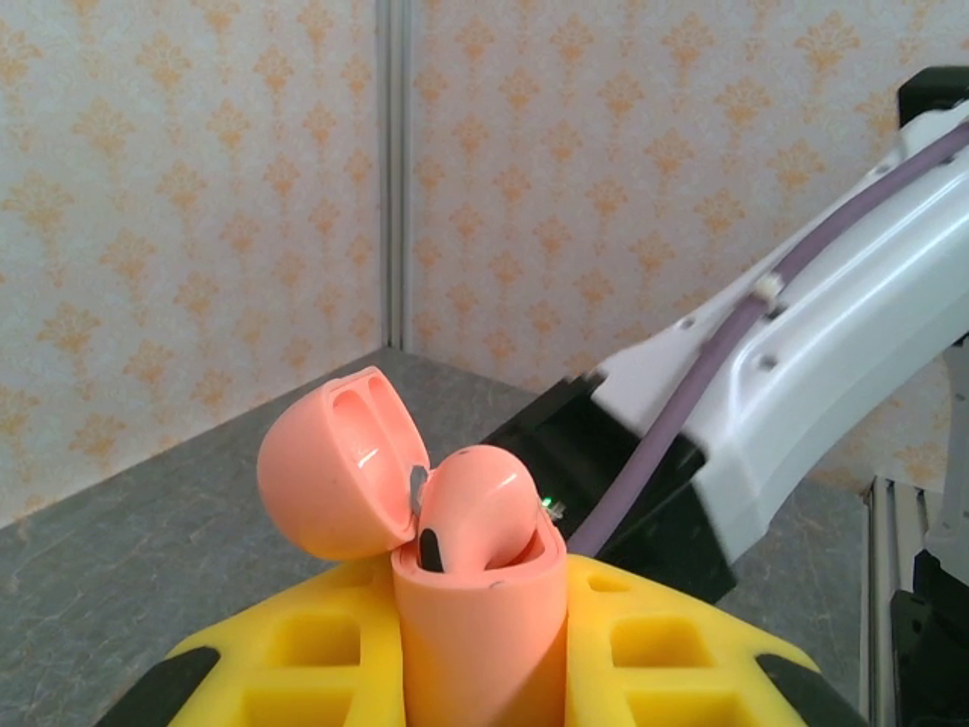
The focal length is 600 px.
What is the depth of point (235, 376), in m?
0.784
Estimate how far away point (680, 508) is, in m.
0.157
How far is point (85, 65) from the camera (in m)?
0.545
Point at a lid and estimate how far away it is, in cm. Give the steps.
Position in the image: (341, 453)
Opposite edges: (305, 395), (383, 552)
Span in pixels = √((383 − 305)² + (552 − 395)²) = 175 px
Physical span ≈ 2.0 cm
Distance from the camera = focal length × physical span ÷ span in pixels = 600 × 2.0 ÷ 175 = 6.9 cm
